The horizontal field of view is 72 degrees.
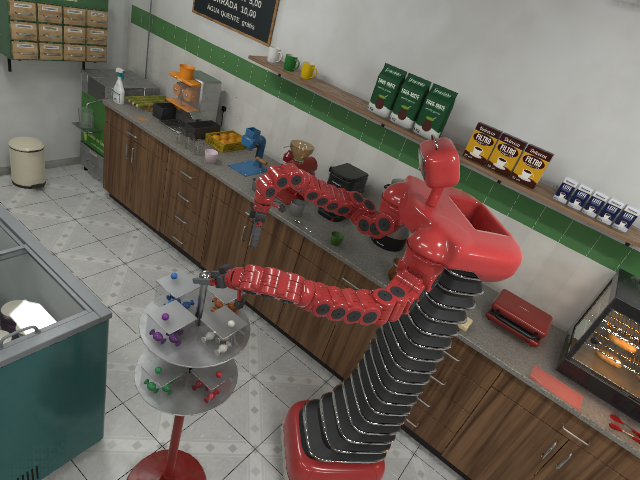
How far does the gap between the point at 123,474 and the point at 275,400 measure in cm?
89.3

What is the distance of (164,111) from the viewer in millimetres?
3408

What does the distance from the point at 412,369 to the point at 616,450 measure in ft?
3.352

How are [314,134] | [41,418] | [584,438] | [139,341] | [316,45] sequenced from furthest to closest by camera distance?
1. [314,134]
2. [316,45]
3. [139,341]
4. [584,438]
5. [41,418]

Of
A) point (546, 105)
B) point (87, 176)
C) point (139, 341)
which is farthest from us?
point (87, 176)

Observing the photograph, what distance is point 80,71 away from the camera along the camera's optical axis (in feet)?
12.642

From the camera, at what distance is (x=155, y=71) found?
3.935 m

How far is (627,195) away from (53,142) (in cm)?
438.9

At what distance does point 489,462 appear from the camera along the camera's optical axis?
2372mm

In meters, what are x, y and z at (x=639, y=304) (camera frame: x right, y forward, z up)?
(1.407, 1.935, -0.284)

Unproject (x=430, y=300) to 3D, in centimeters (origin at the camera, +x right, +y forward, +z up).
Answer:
(42.9, 170.6, -23.5)

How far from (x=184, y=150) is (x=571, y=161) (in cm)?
241.8

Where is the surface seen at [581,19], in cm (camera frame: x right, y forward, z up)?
(123.8, 208.0, 104.4)

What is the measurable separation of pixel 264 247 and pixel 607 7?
2.209 metres

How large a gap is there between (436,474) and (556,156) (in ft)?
6.250

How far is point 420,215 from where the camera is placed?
1.534 metres

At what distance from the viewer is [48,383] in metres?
1.663

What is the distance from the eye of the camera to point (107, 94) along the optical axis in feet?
11.929

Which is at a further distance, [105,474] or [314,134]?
[314,134]

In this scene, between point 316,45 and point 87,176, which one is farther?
point 87,176

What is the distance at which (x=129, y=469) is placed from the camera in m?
2.111

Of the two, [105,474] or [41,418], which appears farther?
[105,474]

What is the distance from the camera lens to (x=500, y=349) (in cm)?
221.8
